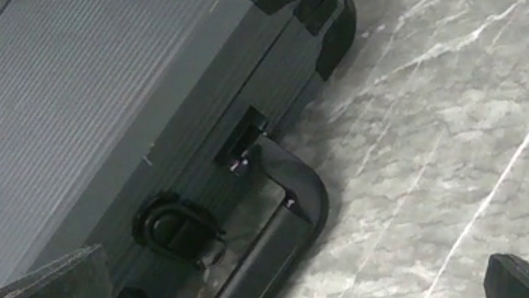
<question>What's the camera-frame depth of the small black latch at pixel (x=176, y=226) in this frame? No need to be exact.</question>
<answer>About 35 centimeters</answer>
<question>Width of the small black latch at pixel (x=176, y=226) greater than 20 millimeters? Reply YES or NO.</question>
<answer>YES</answer>
